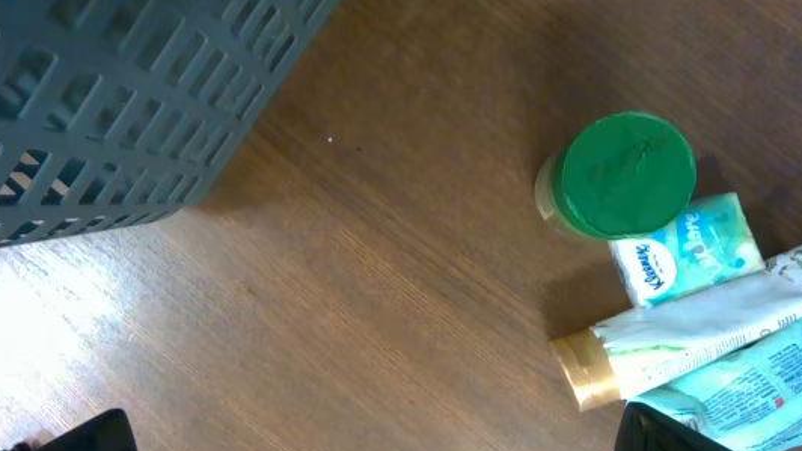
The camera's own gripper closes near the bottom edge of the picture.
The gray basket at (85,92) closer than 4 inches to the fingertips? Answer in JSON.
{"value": false}
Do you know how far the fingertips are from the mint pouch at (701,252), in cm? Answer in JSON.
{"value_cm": 28.4}
